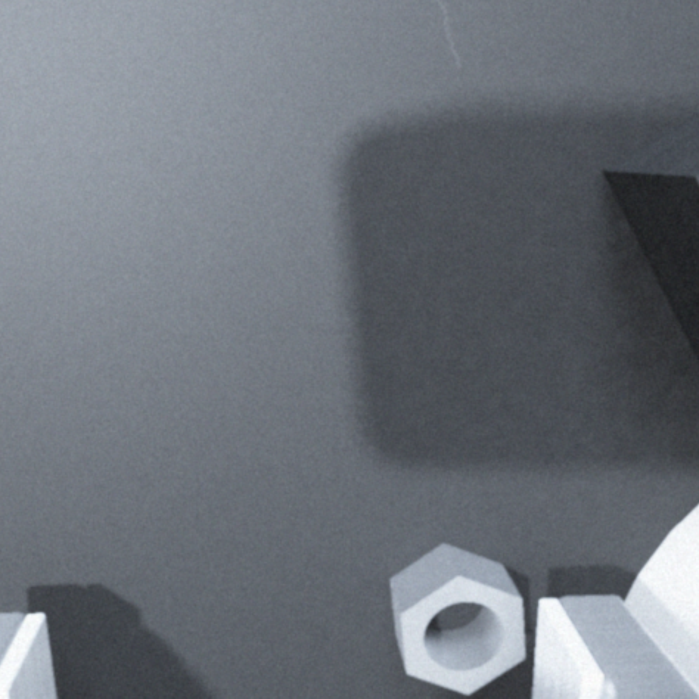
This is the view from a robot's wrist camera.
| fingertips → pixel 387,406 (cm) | 4 |
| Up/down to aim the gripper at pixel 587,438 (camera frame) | up |
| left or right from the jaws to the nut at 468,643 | right |
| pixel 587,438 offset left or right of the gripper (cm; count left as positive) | -4 |
